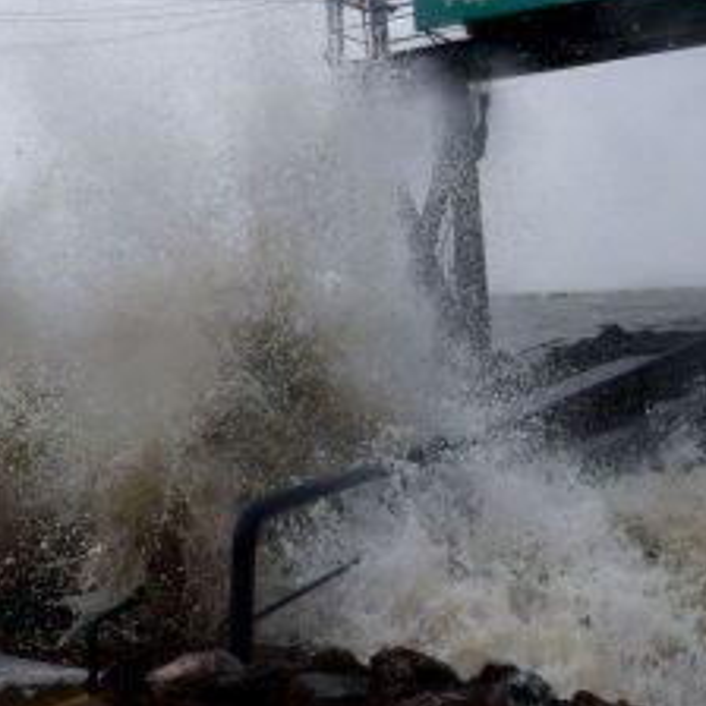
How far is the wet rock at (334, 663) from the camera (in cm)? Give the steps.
Edges: (308, 661), (367, 667)
Physical span ≈ 26.0 cm
Span in pixels = √((367 − 308)² + (667 − 661)²) = 59 px
Focal length ≈ 1070 px
Distance from the camera = focal length × physical span ÷ span in pixels = 1070 × 26.0 ÷ 59 = 471.5 cm
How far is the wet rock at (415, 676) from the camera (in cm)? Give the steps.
Edges: (372, 686), (454, 670)
Physical span ≈ 35.6 cm
Span in pixels = √((454 − 372)² + (686 − 670)²) = 84 px
Distance from the camera = focal length × physical span ÷ span in pixels = 1070 × 35.6 ÷ 84 = 453.5 cm
